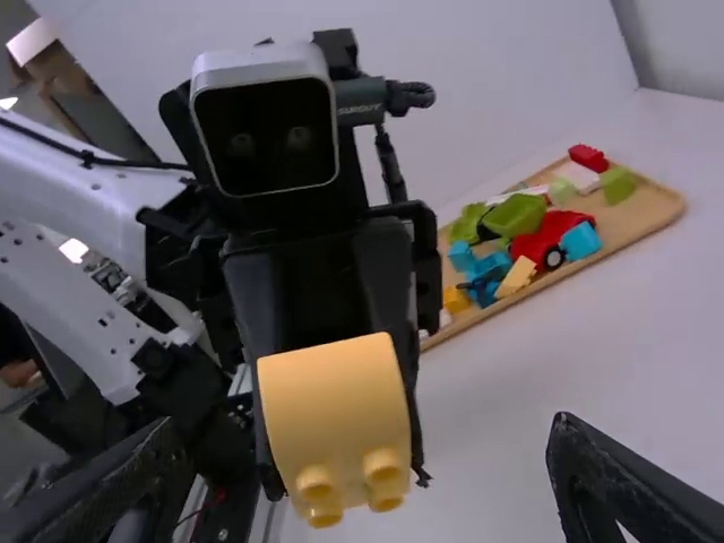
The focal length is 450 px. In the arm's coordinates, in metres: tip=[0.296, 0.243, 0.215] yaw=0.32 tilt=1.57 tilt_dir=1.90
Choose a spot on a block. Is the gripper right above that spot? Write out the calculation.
Block: at (336, 419)
Spot straight below the gripper: (399, 477)
Error right in the picture ≈ -0.006 m
Error up in the picture ≈ 0.006 m
Picture right, in the arm's axes = (cos(yaw), sin(yaw)) = (cos(0.32), sin(0.32)) = (0.949, 0.315)
Picture up, in the arm's axes = (-sin(yaw), cos(yaw)) = (-0.315, 0.949)
Move = error right × picture right + error up × picture up = -0.006 × (0.949, 0.315) + 0.006 × (-0.315, 0.949) = (-0.008, 0.004) m
Target = tip + move = (0.296, 0.243) + (-0.008, 0.004) = (0.288, 0.247) m
Distance to move = √((-0.008)² + 0.004²) = 0.009 m
Lined up (within 0.02 m)? 0.009 < 0.02, so yes
